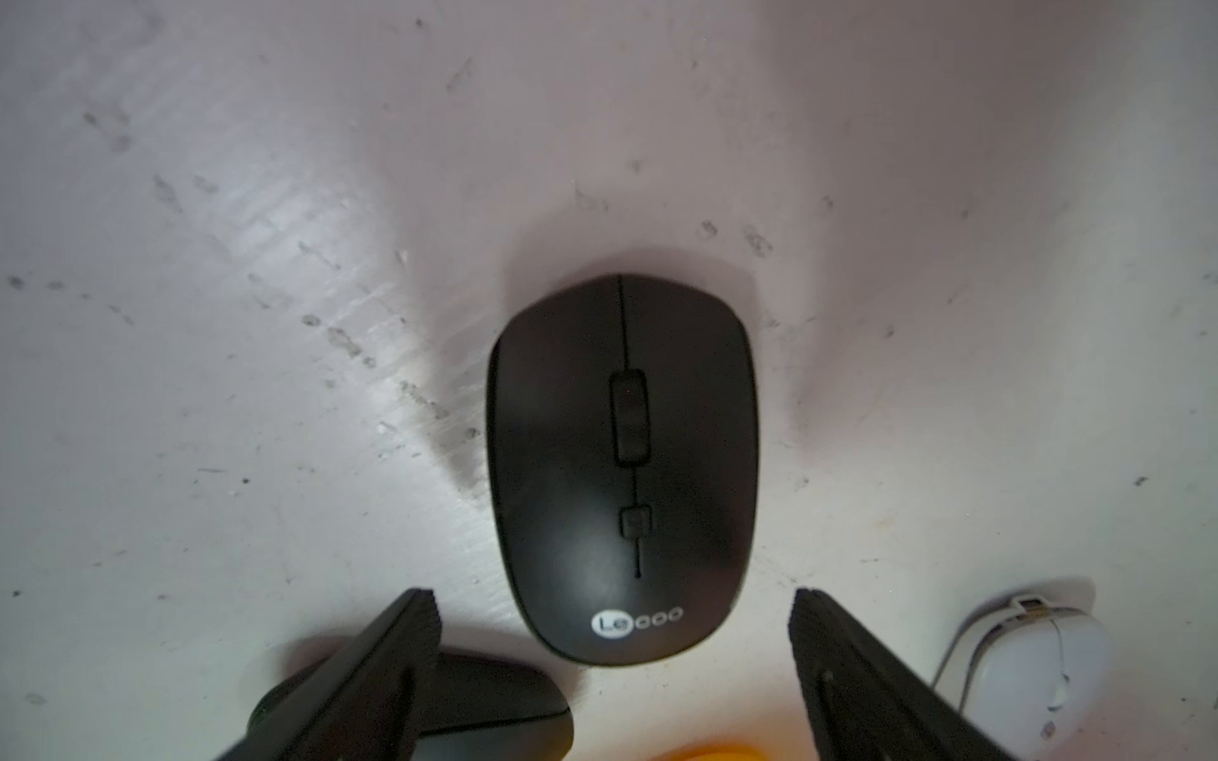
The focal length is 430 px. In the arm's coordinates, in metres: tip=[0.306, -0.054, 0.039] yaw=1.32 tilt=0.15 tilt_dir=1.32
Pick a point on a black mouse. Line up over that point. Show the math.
Black mouse: at (619, 389)
Spot straight below the gripper: (610, 614)
Error right in the image ~ 0.003 m
Error up in the image ~ 0.049 m
Image right, in the arm's axes = (cos(yaw), sin(yaw)) = (cos(1.32), sin(1.32)) = (0.248, 0.969)
Image up, in the arm's axes = (-sin(yaw), cos(yaw)) = (-0.969, 0.248)
Move = error right * image right + error up * image up = 0.003 * (0.248, 0.969) + 0.049 * (-0.969, 0.248) = (-0.047, 0.015) m
Goal = tip + move = (0.306, -0.054) + (-0.047, 0.015) = (0.259, -0.039) m
Length of the move = sqrt((-0.047)**2 + 0.015**2) = 0.049 m
Lined up to begin with (within 0.02 m)? 0.049 >= 0.02, so no
